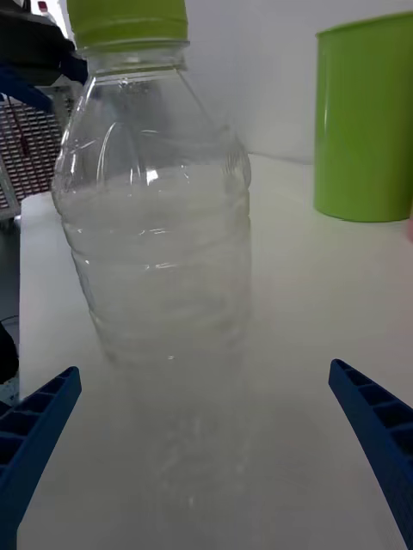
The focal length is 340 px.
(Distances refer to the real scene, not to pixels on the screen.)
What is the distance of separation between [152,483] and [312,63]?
2.563ft

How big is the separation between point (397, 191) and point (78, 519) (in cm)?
45.3

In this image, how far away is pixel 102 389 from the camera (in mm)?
233

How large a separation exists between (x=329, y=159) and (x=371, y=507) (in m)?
0.40

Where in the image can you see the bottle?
[160,215]

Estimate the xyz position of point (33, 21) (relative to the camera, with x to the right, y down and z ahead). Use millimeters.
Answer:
(-178, -268, 350)

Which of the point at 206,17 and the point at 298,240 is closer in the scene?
the point at 298,240

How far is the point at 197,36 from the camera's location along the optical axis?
102.0 centimetres

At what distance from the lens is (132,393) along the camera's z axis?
0.748 feet

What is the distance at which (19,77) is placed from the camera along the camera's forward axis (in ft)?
0.97

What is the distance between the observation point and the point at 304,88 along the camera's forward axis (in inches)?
28.18

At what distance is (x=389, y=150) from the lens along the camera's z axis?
1.286ft

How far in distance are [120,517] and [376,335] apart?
0.679 feet

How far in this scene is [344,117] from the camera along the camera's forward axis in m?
0.40

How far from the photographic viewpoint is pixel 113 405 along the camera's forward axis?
221mm

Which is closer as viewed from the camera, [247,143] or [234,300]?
[234,300]

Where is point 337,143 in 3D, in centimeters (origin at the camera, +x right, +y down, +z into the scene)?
(16.8, -16.7, 41.8)

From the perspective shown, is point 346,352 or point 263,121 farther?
point 263,121
